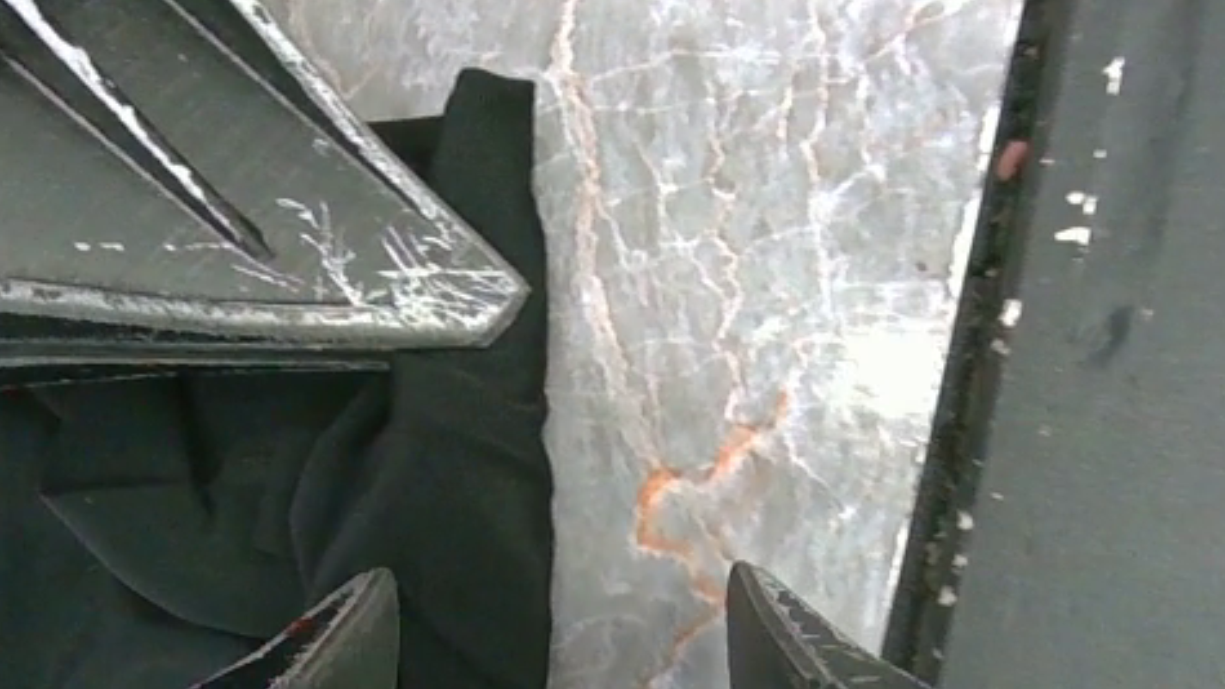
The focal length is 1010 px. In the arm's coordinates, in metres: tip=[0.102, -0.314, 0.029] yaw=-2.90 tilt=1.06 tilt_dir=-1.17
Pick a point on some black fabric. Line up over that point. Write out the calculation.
Black fabric: at (109, 538)
Where the gripper would land: (592, 600)
Gap right in the picture ≈ -0.083 m
Gap up in the picture ≈ 0.011 m
Picture right, in the arm's axes = (cos(yaw), sin(yaw)) = (cos(-2.90), sin(-2.90)) = (-0.971, -0.239)
Picture up, in the arm's axes = (-sin(yaw), cos(yaw)) = (0.239, -0.971)
Move = gap right · picture right + gap up · picture up = -0.083 · (-0.971, -0.239) + 0.011 · (0.239, -0.971) = (0.083, 0.009) m
Target = tip + move = (0.102, -0.314) + (0.083, 0.009) = (0.185, -0.305) m
Distance to move = √(0.083² + 0.009²) = 0.083 m
Lined up already (within 0.02 m)? 0.083 ≥ 0.02, so no
